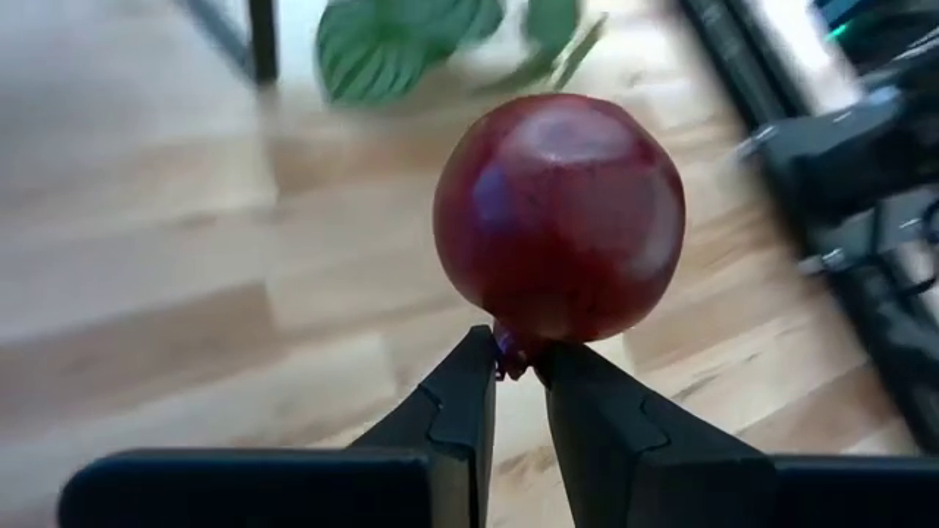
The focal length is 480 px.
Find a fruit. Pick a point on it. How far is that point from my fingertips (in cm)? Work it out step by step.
Where the fingertips would meet: at (516, 351), depth ~ 11.0 cm
Fruit: at (559, 198), depth ~ 7.5 cm
Forward = object depth - fingertip depth = 7.5 - 11.0 = -3.5 cm
Right of the fingertips ~ 0.4 cm
Down from the fingertips ~ -3.0 cm
Total distance = sqrt(forward**2 + right**2 + down**2) = sqrt((-3.5)**2 + 0.4**2 + (-3.0)**2) = 4.6 cm
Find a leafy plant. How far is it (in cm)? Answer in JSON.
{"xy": [386, 38], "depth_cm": 23.9}
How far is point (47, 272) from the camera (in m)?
0.221
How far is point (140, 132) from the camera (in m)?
0.254
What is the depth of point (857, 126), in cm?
35.6
